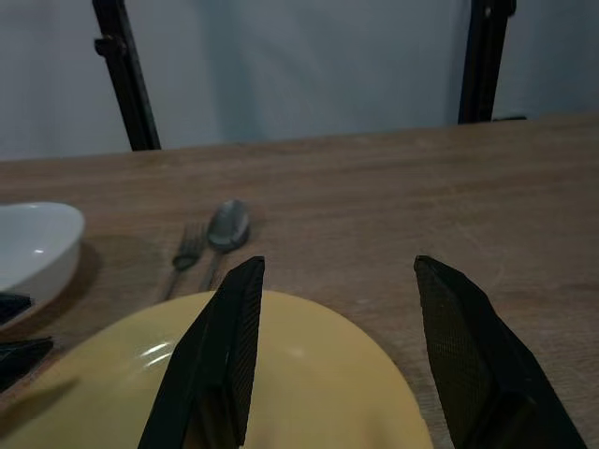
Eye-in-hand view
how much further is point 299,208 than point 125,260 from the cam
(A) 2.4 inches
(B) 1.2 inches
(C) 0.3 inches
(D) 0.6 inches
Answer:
A
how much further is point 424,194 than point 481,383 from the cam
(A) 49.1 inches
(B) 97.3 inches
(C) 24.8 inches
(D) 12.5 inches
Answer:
D
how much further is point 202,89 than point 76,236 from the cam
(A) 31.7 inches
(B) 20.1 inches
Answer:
B
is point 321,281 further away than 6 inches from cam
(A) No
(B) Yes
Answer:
B
